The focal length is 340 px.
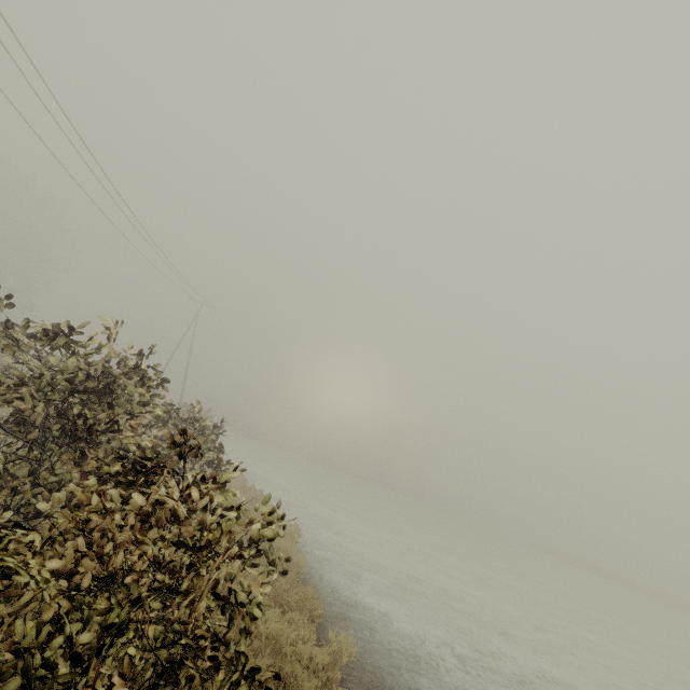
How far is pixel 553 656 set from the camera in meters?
11.0

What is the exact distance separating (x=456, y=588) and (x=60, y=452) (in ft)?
52.0

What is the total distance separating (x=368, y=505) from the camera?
3216 cm

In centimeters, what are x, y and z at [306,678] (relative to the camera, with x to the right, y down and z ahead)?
(-51, 446, 461)

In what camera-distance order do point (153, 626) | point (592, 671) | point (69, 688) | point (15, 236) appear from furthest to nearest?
point (15, 236), point (592, 671), point (153, 626), point (69, 688)

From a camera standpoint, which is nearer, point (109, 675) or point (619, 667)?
point (109, 675)

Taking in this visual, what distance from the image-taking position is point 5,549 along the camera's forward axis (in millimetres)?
2596

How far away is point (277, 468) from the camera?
3288 cm

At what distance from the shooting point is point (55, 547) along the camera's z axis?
270 centimetres

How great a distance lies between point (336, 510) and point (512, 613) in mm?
10907

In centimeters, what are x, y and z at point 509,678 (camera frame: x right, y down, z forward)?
(386, 783, 809)

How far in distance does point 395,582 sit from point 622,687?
736 cm

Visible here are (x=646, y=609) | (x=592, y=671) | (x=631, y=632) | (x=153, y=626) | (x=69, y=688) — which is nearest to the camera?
(x=69, y=688)

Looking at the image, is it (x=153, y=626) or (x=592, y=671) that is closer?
(x=153, y=626)

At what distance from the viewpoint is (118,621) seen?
2221 mm

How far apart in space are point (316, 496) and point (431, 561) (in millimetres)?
9284

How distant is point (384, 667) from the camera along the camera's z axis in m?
6.49
